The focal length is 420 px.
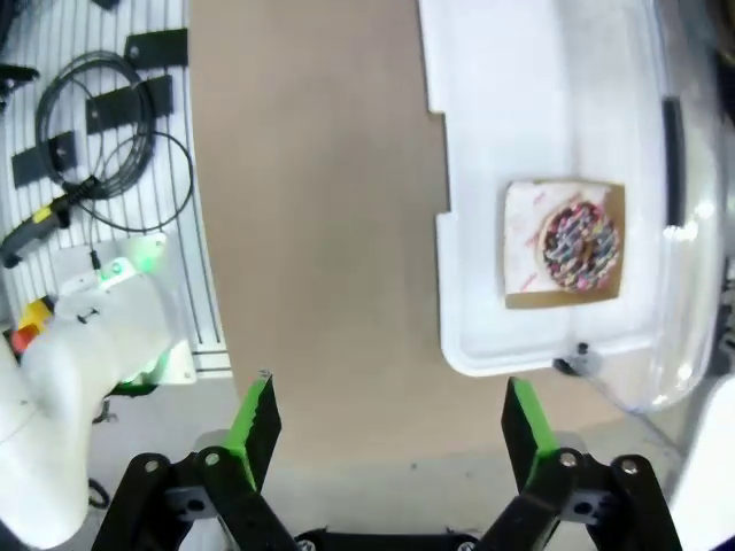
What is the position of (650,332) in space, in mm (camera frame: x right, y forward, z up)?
(363, 446, -61)

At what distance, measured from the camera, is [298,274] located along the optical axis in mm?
429

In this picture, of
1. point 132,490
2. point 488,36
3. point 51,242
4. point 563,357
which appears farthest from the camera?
point 51,242

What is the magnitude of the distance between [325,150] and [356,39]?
0.396ft

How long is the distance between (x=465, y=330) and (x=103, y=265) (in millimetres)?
520

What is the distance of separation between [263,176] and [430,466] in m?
1.323

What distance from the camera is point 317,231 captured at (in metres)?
0.418

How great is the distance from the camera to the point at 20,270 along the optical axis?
55.4 centimetres

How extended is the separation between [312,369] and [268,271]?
0.119 meters

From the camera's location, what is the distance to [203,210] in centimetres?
41.0

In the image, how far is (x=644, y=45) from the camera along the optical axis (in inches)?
14.13

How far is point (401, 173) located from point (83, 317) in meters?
0.398

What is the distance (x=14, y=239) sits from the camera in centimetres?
51.1

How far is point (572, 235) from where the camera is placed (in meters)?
0.381

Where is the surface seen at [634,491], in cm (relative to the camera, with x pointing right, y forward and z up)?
(6.2, 7.4, -4.8)

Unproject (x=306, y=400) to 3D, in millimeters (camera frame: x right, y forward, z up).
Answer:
(-70, 466, -133)

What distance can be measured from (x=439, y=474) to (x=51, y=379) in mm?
1393

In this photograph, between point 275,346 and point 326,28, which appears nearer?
point 326,28

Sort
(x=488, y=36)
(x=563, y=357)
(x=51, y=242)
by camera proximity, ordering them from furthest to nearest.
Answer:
(x=51, y=242), (x=563, y=357), (x=488, y=36)

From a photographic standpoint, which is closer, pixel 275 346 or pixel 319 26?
pixel 319 26

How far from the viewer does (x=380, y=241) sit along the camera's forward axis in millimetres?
422

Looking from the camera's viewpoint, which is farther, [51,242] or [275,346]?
[51,242]

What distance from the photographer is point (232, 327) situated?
442 mm
